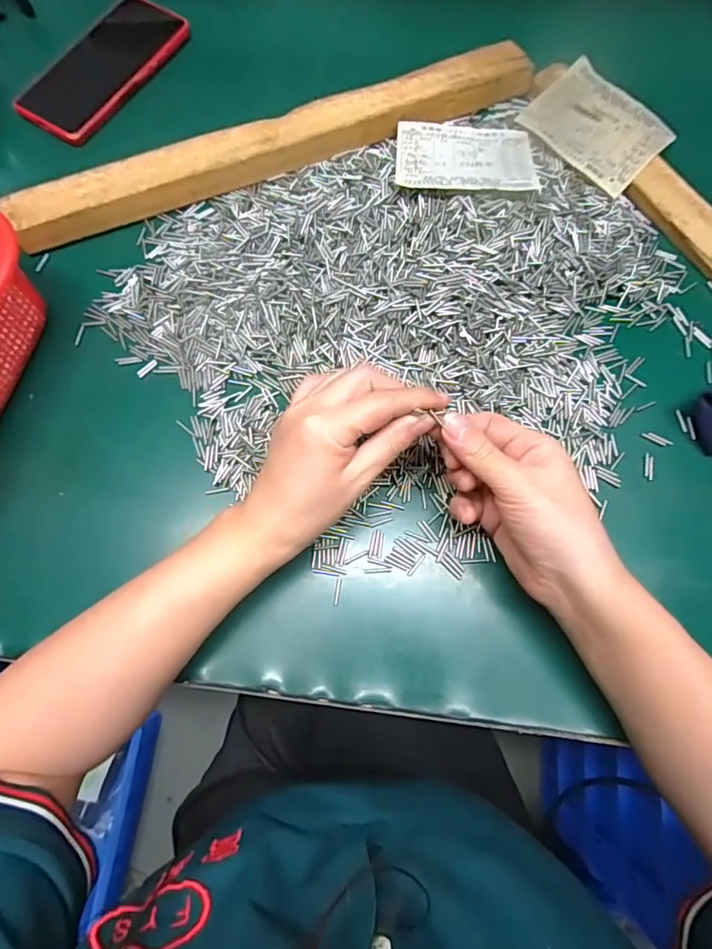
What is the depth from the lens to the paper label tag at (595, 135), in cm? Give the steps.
Edge pixels: (545, 88), (643, 168)
Physical size across the line of sight ~ 10.7 cm
Apparent size = sqrt((643 - 545)**2 + (168 - 88)**2) = 127 px
Focal length ~ 480 px
Depth = focal length * physical size / apparent size = 480 * 10.7 / 127 = 40.4 cm
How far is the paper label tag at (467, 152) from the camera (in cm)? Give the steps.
Edge pixels: (396, 155), (534, 161)
Physical size across the line of sight ~ 11.1 cm
Apparent size = sqrt((534 - 396)**2 + (161 - 155)**2) = 138 px
Depth = focal length * physical size / apparent size = 480 * 11.1 / 138 = 38.6 cm
